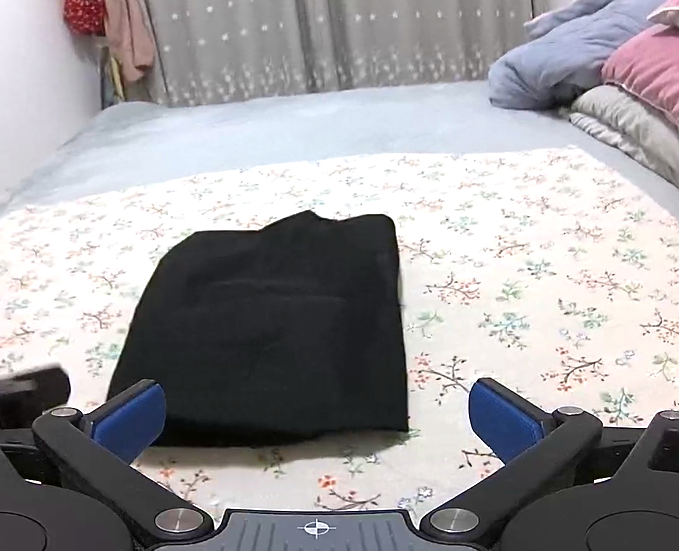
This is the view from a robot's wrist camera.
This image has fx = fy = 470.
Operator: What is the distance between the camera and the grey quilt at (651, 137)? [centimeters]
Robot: 62.3 cm
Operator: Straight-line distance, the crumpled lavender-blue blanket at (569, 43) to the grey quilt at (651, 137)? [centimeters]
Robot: 41.9 cm
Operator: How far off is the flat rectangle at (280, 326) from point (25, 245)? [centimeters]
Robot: 50.4 cm
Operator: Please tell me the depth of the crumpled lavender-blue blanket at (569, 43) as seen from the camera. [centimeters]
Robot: 90.2 cm
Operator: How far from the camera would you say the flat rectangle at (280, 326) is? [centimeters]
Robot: 38.3 cm
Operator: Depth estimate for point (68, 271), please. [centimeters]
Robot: 52.9 cm
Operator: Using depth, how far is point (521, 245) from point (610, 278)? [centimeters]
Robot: 10.3 cm
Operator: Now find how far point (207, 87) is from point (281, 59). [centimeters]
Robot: 38.7 cm
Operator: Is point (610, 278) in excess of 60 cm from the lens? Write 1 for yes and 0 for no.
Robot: 0
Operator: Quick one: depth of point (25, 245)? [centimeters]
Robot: 61.6 cm
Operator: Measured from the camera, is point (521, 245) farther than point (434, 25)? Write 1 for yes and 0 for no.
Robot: 0
